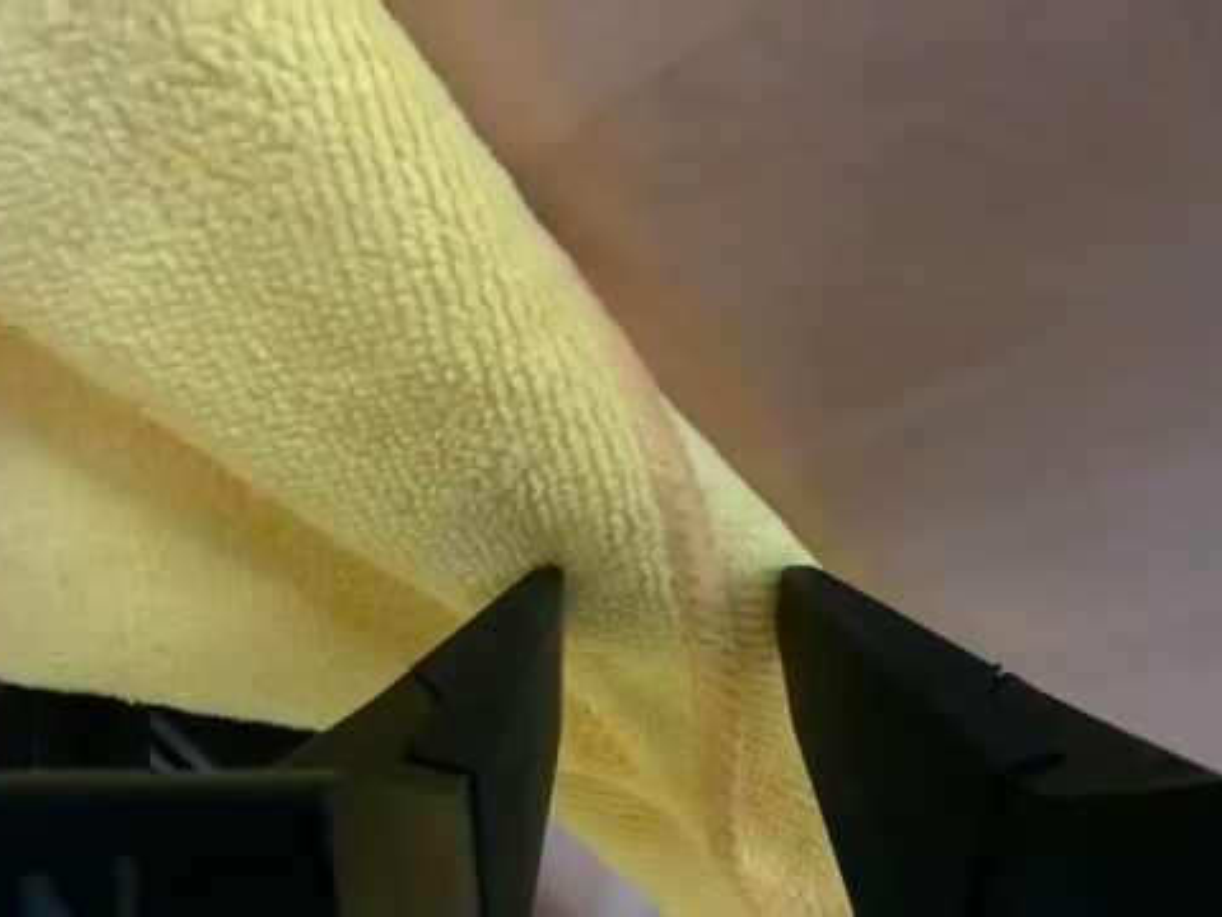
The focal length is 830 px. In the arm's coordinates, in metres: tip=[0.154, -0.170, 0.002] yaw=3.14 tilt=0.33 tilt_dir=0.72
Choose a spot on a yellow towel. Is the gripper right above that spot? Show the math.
Yellow towel: pixel (253, 398)
Where the gripper would land: (661, 610)
Gap right in the image ≈ -0.052 m
Gap up in the image ≈ 0.027 m
Image right, in the arm's axes = (cos(yaw), sin(yaw)) = (cos(3.14), sin(3.14)) = (-1.000, 0.002)
Image up, in the arm's axes = (-sin(yaw), cos(yaw)) = (-0.002, -1.000)
Move = gap right × image right + gap up × image up = -0.052 × (-1.000, 0.002) + 0.027 × (-0.002, -1.000) = (0.052, -0.027) m
Goal = tip + move = (0.154, -0.170) + (0.052, -0.027) = (0.206, -0.197) m
Distance to move = √(0.052² + (-0.027)²) = 0.059 m
Lined up (within 0.02 m)? 0.059 ≥ 0.02, so no
